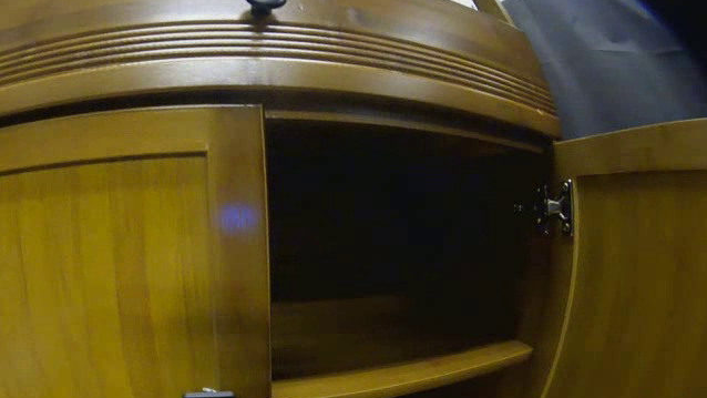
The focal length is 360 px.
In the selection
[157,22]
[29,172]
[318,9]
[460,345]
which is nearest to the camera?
[29,172]

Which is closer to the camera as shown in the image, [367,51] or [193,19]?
[193,19]

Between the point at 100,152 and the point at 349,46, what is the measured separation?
168mm

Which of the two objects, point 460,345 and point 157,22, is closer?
point 157,22

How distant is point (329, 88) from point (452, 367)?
0.776 ft

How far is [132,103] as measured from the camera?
16.1cm

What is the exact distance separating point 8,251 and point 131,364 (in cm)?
10.9

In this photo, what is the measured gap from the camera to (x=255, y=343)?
0.185 meters

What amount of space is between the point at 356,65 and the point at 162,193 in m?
0.146

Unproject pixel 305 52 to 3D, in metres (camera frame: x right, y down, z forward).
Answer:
(-0.022, -0.103, 0.201)

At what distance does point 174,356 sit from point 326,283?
32.4 cm

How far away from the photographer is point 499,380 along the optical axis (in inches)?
12.36

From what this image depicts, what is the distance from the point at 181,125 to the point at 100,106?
4.9 centimetres

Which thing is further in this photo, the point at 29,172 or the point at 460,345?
the point at 460,345

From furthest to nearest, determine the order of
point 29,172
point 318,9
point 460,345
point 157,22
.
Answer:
point 460,345, point 318,9, point 157,22, point 29,172

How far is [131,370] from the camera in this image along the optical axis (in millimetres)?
152

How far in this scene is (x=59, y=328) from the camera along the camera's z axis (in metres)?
0.135

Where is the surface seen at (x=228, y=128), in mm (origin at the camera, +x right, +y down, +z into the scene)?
(-64, -46, 181)

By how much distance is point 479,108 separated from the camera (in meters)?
0.245

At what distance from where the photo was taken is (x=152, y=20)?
16.6 centimetres

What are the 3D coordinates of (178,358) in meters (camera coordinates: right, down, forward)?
(-0.097, 0.103, 0.165)

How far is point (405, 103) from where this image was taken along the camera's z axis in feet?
0.733

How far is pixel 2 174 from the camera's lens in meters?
0.125
